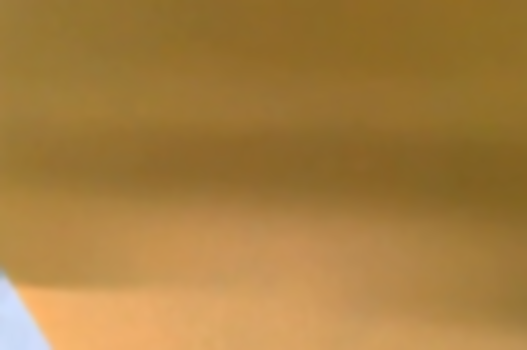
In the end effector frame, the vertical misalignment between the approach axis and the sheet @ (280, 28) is 4.4 cm up.
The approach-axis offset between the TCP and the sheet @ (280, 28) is 1.1 cm.
